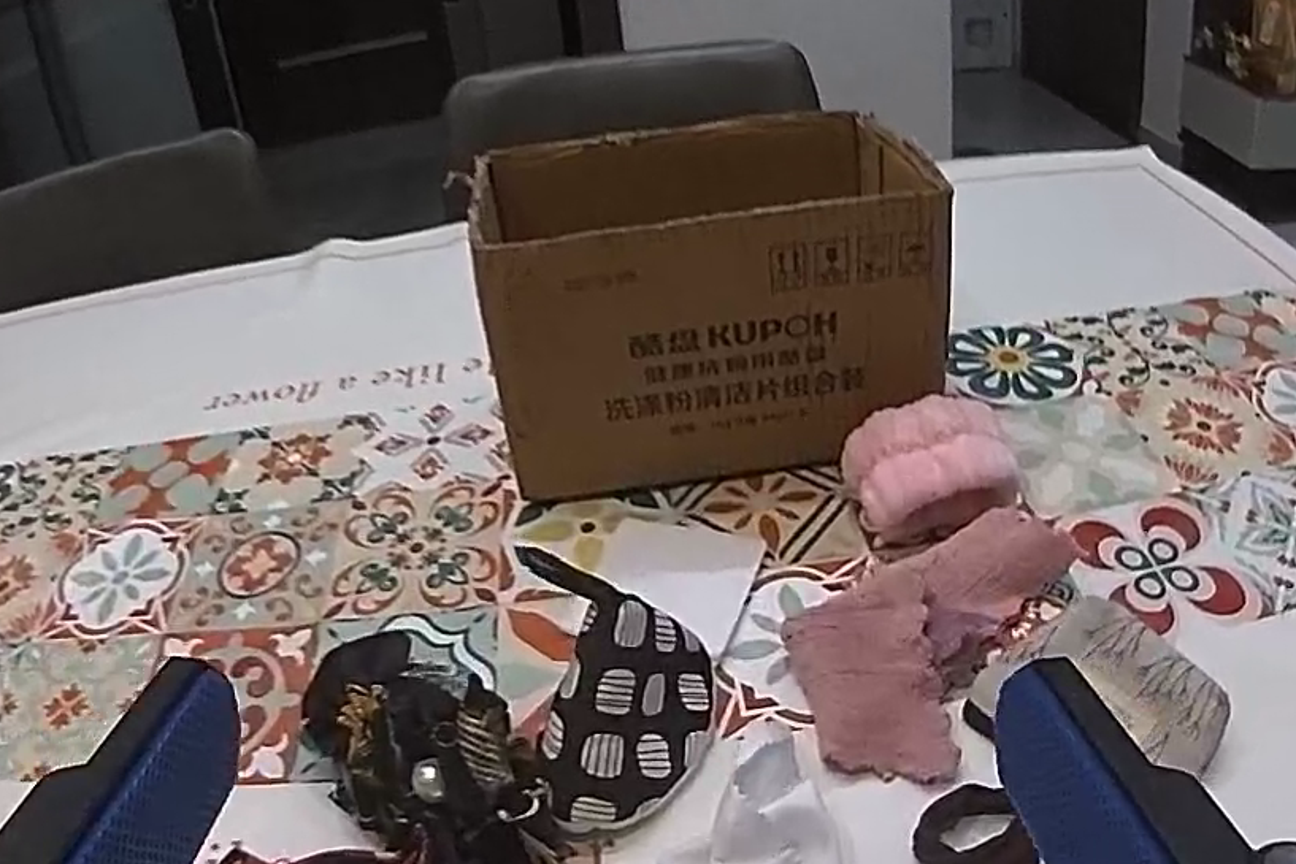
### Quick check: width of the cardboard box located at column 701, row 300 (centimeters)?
Looks like 22.6 cm.

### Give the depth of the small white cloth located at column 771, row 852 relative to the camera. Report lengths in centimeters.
The depth is 30.6 cm.

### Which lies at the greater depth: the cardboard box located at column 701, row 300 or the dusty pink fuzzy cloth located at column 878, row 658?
Farther: the cardboard box

